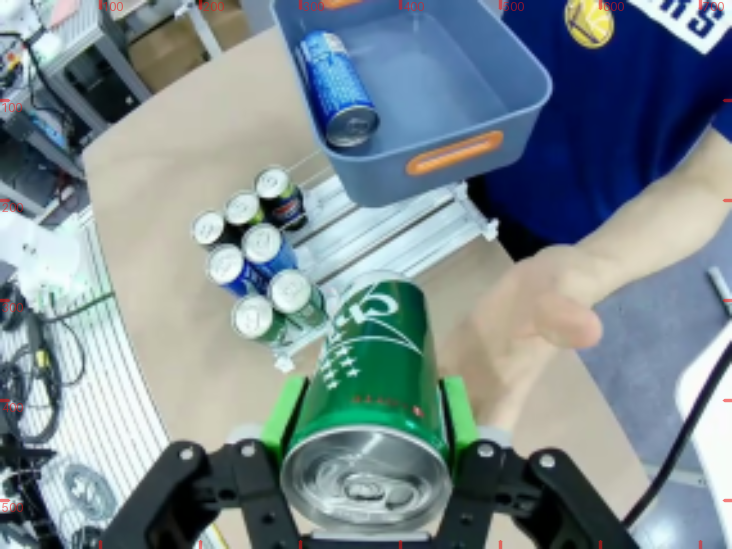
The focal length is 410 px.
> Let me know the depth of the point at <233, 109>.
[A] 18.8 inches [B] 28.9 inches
B
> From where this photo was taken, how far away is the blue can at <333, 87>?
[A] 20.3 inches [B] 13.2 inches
B
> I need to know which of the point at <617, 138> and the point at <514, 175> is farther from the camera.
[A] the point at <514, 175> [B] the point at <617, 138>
A
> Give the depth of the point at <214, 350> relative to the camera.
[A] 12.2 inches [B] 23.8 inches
B
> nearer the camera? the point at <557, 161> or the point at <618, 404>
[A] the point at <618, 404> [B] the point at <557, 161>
B
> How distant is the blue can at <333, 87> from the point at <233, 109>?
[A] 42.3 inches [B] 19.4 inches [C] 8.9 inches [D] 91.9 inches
B
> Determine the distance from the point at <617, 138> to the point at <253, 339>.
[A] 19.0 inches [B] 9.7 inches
A
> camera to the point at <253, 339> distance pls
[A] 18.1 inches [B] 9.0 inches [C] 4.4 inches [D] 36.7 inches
A
